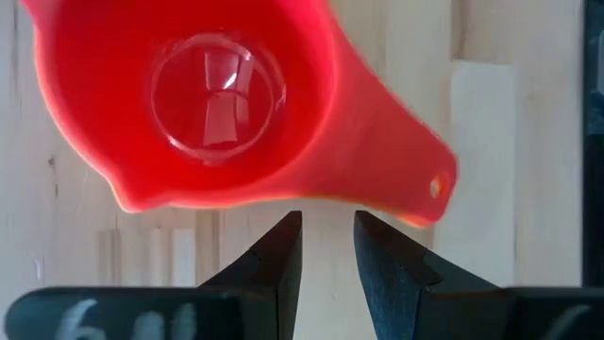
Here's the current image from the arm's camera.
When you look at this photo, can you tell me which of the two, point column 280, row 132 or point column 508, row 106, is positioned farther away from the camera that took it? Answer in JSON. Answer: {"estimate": "point column 508, row 106"}
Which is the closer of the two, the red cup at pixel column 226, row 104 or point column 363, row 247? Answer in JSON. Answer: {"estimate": "point column 363, row 247"}
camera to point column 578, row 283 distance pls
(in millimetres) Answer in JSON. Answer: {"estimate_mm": 190}
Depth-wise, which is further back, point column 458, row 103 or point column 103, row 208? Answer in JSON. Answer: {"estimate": "point column 458, row 103"}
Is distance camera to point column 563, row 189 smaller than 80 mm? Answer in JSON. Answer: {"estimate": false}
